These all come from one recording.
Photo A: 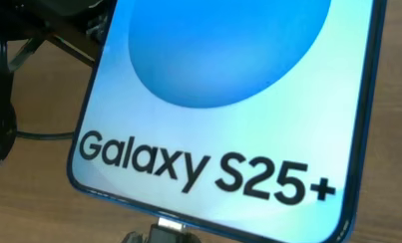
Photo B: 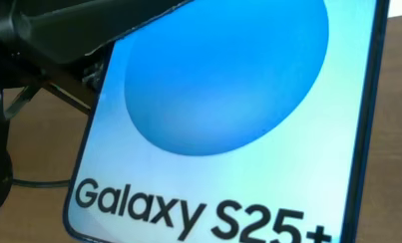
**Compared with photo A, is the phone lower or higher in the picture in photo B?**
lower

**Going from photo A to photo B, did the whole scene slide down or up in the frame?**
down

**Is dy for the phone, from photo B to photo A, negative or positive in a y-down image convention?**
negative

